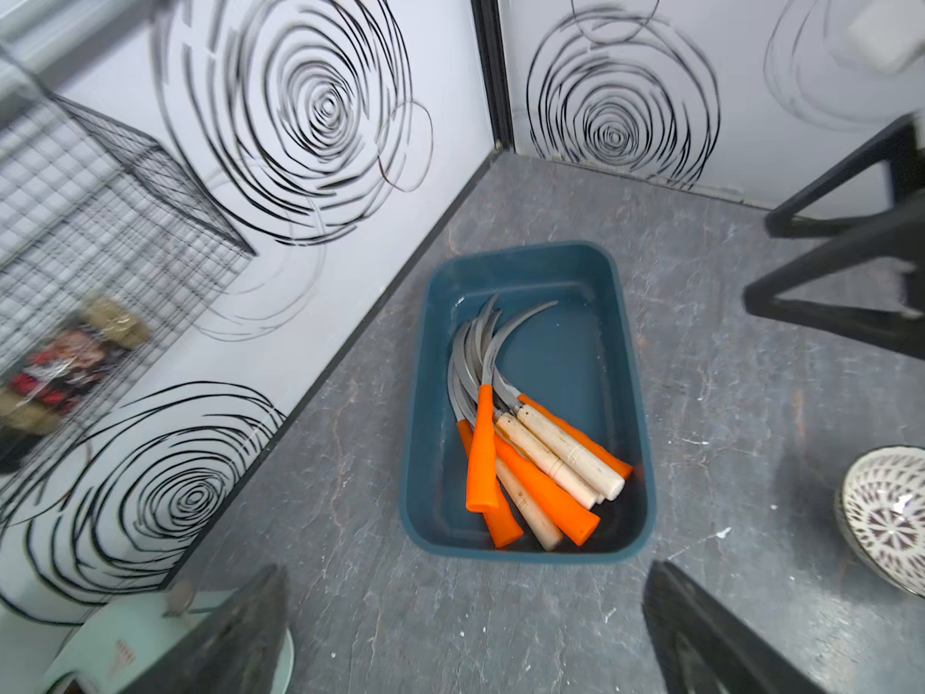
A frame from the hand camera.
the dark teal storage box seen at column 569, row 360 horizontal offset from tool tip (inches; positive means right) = 5.2
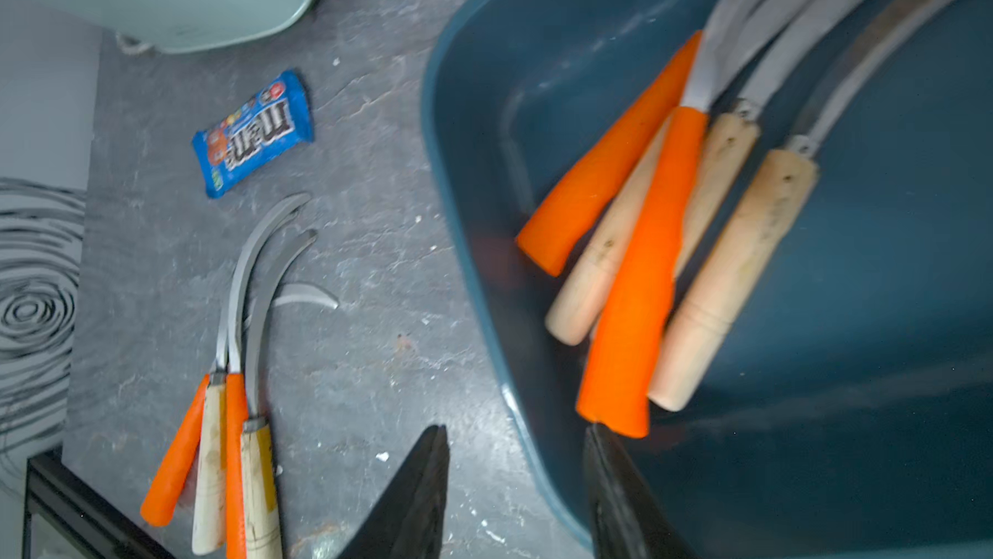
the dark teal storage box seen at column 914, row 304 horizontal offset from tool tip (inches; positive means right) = 7.0
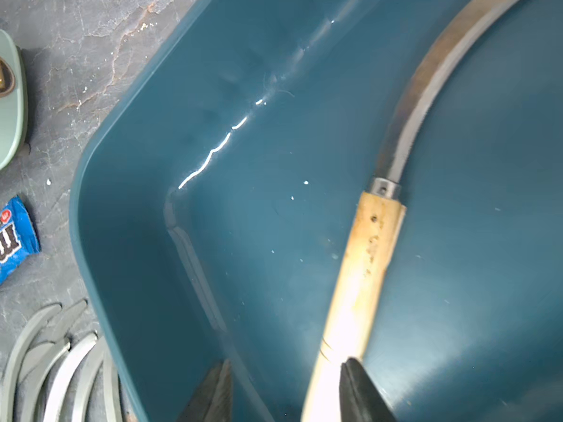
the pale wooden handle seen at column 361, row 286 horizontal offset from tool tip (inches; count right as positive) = 1.4
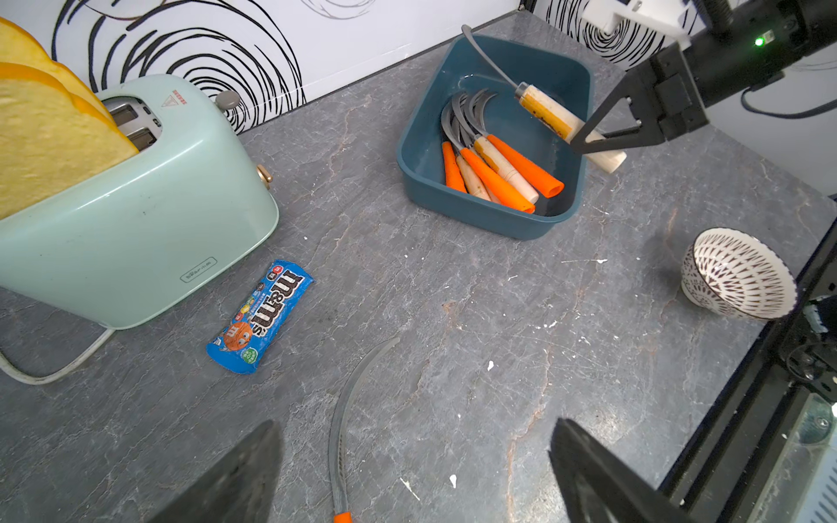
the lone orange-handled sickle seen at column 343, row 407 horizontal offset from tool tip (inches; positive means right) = -3.1
